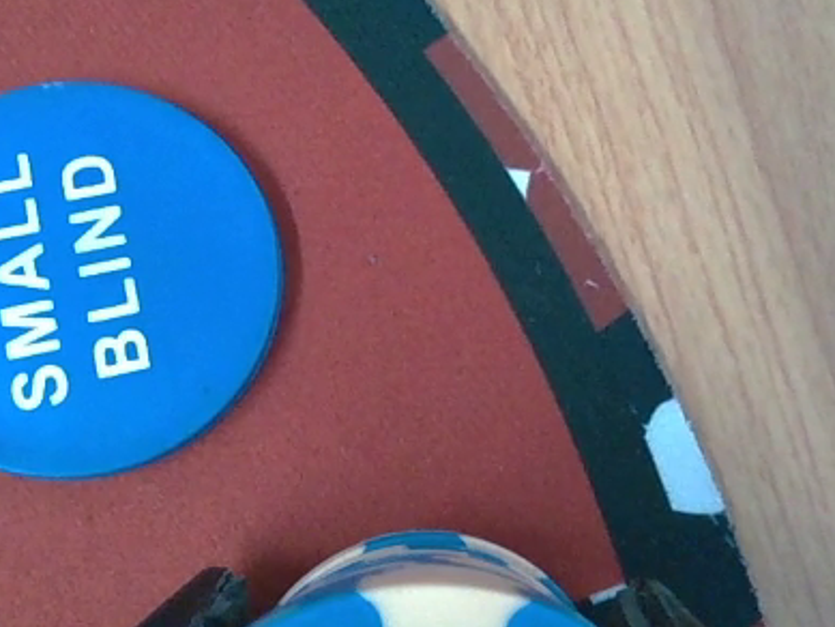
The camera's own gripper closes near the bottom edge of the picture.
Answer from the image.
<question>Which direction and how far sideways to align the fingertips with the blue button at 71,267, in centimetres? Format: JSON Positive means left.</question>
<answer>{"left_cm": 4.3}</answer>
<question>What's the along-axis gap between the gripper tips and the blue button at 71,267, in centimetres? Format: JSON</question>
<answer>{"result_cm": 2.1}</answer>
